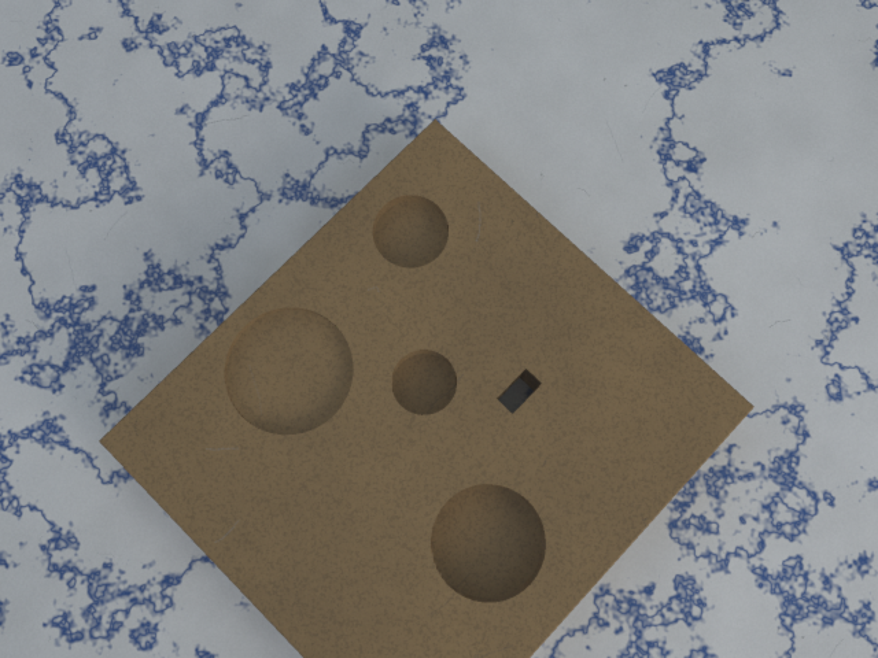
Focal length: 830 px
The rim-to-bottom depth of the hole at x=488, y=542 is 0.9 cm.
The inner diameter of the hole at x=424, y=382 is 1.9 cm.
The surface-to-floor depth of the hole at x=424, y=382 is 0.7 cm.
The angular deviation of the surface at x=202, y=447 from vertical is 90 degrees.
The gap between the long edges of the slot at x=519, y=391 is 0.6 cm.
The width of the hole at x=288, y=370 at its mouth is 3.8 cm.
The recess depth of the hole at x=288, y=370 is 0.3 cm.
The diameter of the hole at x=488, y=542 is 3.3 cm.
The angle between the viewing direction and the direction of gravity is 11 degrees.
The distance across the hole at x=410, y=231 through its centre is 2.3 cm.
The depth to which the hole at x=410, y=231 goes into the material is 0.5 cm.
